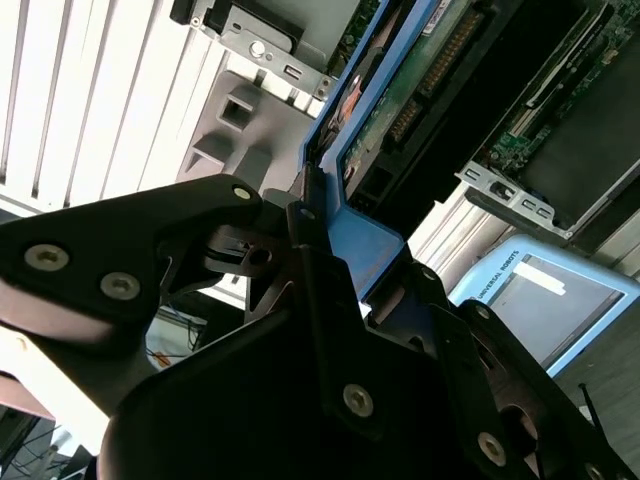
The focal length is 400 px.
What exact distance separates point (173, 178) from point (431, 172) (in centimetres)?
42.3

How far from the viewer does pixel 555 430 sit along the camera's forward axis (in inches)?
3.54

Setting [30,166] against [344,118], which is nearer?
[344,118]

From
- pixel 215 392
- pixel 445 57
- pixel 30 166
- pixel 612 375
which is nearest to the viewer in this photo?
pixel 215 392

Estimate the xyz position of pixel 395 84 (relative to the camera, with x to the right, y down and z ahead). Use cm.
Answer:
(2.6, -5.2, 13.5)

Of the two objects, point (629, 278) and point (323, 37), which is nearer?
point (323, 37)

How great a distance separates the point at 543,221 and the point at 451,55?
9.58 inches

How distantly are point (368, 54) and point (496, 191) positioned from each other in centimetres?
16.2

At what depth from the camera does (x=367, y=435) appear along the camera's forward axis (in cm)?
6.1

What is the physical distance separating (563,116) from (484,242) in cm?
17.3

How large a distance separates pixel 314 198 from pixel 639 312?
202.8cm

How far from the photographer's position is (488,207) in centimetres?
33.4

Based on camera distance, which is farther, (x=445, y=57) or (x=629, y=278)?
(x=629, y=278)

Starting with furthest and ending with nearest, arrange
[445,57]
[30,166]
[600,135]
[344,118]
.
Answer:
[30,166] > [600,135] > [344,118] > [445,57]

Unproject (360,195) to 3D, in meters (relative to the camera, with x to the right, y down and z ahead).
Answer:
(0.014, -0.014, 0.131)

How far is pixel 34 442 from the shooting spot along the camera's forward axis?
200.5 centimetres

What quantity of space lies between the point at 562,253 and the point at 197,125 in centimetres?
46.6

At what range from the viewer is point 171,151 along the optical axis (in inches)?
18.45

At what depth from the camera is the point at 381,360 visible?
0.272 feet

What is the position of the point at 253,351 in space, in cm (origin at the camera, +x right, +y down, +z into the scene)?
(-1.2, 2.1, 7.2)

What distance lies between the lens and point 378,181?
0.128 meters

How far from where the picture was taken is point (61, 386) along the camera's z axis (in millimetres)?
63

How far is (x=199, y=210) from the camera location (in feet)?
0.310
